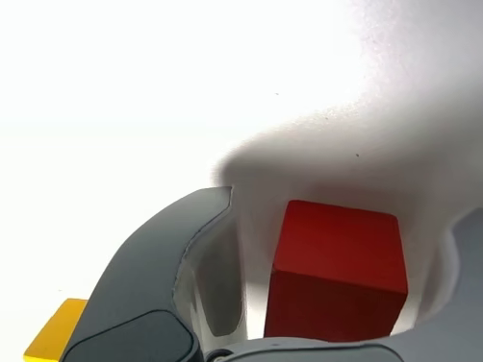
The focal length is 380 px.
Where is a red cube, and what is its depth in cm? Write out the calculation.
Location: (338, 289)
Edge pixels: (273, 267), (406, 283)
Span in the image = sqrt((406 - 273)^2 + (283 - 267)^2) = 134 px
Physical span ≈ 4.0 cm
Distance from the camera = focal length * physical span / span in the image = 380 * 4.0 / 134 = 11.3 cm
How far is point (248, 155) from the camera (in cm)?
13.7
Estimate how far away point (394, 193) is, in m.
0.132
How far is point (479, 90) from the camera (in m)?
0.107
